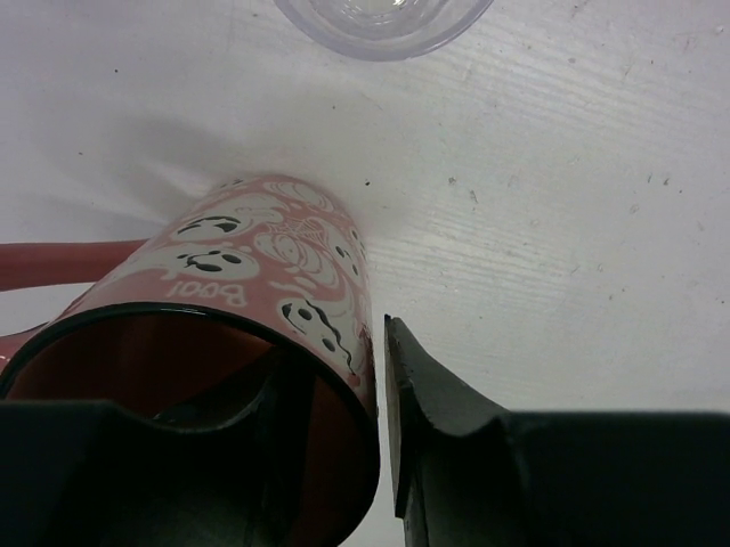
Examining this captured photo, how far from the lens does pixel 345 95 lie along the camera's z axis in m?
0.177

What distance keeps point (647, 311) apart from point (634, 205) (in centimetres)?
5.8

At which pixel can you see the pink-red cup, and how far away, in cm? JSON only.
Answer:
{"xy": [264, 258], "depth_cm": 10.6}

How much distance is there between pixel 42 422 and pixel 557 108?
197 mm

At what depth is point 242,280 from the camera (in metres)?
0.094

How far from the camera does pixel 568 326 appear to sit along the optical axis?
224mm

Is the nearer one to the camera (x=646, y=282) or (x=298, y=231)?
(x=298, y=231)

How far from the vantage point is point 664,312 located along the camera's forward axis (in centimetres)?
22.3

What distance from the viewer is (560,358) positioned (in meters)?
0.232

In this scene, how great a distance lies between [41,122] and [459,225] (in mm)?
178

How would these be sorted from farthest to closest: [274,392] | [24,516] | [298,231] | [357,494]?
[298,231]
[357,494]
[274,392]
[24,516]

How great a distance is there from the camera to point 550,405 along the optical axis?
244 mm

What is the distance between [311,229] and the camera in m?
0.138

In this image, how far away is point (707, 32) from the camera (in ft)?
0.564

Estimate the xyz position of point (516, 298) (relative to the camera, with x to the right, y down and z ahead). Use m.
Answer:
(0.070, 0.010, 0.216)

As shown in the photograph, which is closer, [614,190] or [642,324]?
[614,190]

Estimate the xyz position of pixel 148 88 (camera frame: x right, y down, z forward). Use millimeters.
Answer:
(-88, -74, 173)

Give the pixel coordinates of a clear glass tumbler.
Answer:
(381, 14)

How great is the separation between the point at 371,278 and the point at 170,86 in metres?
0.115
